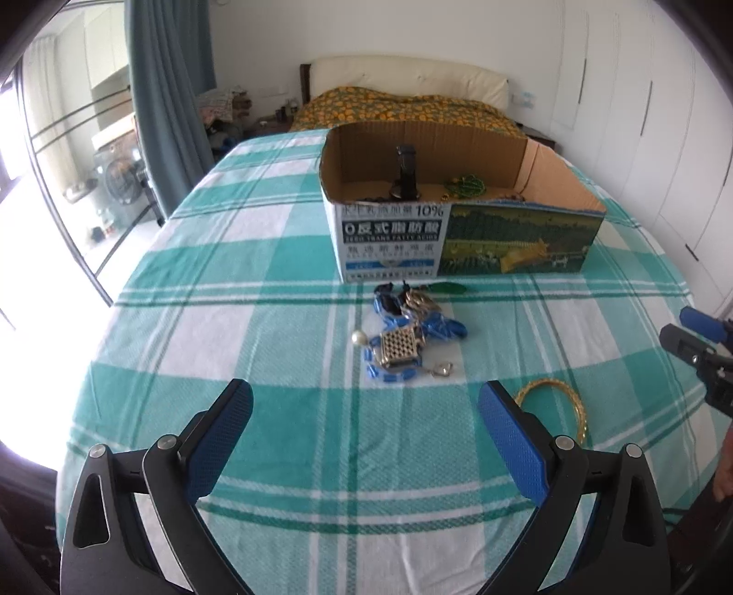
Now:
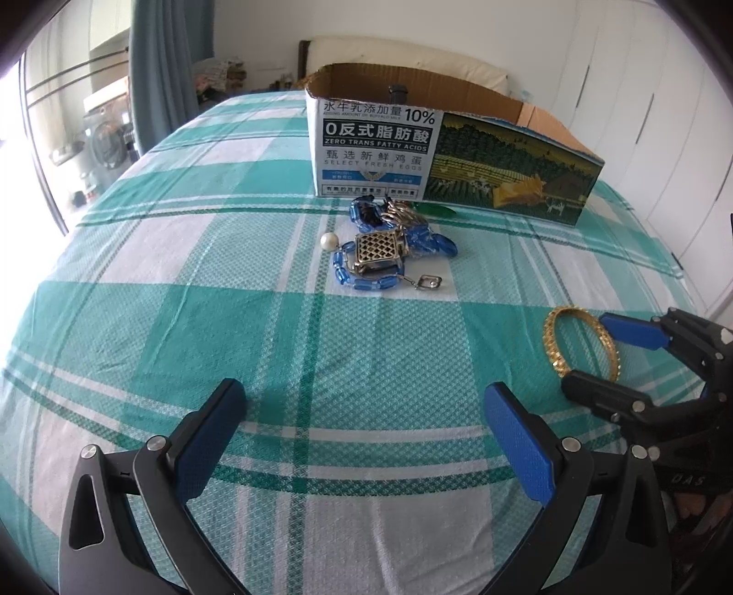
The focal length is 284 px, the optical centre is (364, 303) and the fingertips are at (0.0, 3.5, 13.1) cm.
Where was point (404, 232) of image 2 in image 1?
[420, 325]
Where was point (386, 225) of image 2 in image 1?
[405, 318]
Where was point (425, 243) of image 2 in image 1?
[439, 331]
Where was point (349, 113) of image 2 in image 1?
[365, 215]
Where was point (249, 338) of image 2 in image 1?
[305, 428]
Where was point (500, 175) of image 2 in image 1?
[506, 247]
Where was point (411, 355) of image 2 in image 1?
[428, 433]
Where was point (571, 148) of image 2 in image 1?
[572, 210]
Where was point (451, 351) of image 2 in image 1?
[458, 427]
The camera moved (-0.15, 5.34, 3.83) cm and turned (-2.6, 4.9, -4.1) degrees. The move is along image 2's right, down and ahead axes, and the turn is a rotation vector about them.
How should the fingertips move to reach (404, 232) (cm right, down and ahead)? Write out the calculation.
In image 1: (420, 325)
Lens distortion: small
Without the rotation = (420, 325) rotated by (2.6, -4.9, 4.1) degrees = (394, 315)
Shift in y = 315 - 232 = 83 px
Pixels from centre = 315 - 303 = 12 px
Depth = (focal length × move down - pixels from centre × move ahead) / shift = (284 × 5.34 - 12 × 3.83) / 83 = (1516.56 - 45.96) / 83 = 1470.6 / 83 = 17.7 cm
Right of the camera ≈ 2.6 cm
Down from the camera ≈ -4.6 cm
From the fingertips = (right, down, depth) - fingertips = (2.6, -4.6, 17.7) - (0.0, 3.5, 13.1) = (2.6, -8.1, 4.6) cm
Between the fingers? no
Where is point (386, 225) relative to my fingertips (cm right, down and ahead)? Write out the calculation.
In image 1: (405, 318)
Lens distortion: small
Without the rotation = (405, 318) rotated by (2.6, -4.9, 4.1) degrees = (380, 307)
Shift in y = 307 - 225 = 82 px
Pixels from centre = 307 - 303 = 4 px
Depth = (focal length × move down - pixels from centre × move ahead) / shift = (284 × 5.34 - 4 × 3.83) / 82 = (1516.56 - 15.32) / 82 = 1501.24 / 82 = 18.3 cm
Right of the camera = (x - centre x) × depth / focal length = (386 - 364) × 18.3 / 284 = 1.4 cm
Down from the camera = (y - centre y) × depth / focal length = (225 - 303) × 18.3 / 284 = -5.0 cm
From the fingertips = (right, down, depth) - fingertips = (1.4, -5.0, 18.3) - (0.0, 3.5, 13.1) = (1.4, -8.5, 5.2) cm
Between the fingers? no
